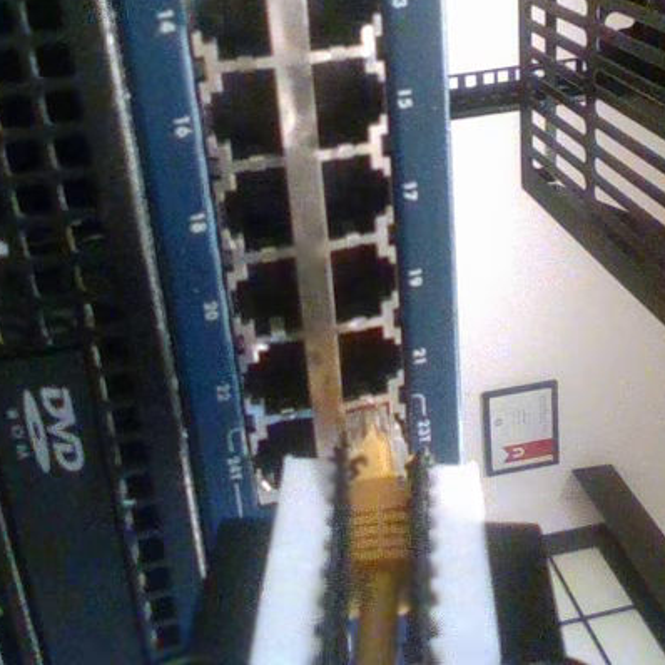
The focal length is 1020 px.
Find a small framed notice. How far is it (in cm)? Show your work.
Pixel: (520, 431)
Endpoints: (483, 430), (556, 426)
Size in the image = sqrt((556 - 483)**2 + (430 - 426)**2) = 73 px
Physical size ~ 30.6 cm
Distance from the camera = focal length * physical size / size in the image = 1020 * 30.6 / 73 = 427.6 cm
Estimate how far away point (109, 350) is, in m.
0.135
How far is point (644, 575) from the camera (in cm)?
370.4
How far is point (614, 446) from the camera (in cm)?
414.5
